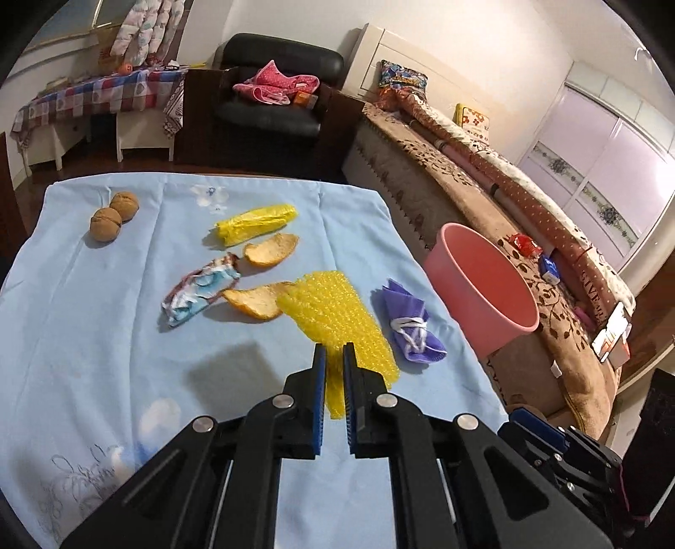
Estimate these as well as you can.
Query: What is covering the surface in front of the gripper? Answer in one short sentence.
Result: It is covered with a light blue cloth.
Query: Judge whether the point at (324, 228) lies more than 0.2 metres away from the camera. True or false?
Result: true
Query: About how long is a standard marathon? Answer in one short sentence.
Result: A standard marathon is about 42.2 kilometres long.
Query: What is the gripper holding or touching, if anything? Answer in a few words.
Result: Yellow bubble wrap
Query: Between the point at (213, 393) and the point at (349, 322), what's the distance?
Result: approximately 0.108 metres
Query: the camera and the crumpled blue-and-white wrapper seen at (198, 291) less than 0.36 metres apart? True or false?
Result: true
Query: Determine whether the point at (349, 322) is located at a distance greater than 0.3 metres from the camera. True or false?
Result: false
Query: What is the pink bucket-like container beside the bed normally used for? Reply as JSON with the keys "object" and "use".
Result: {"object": "pink bucket-like container", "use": "holding rubbish or other items"}
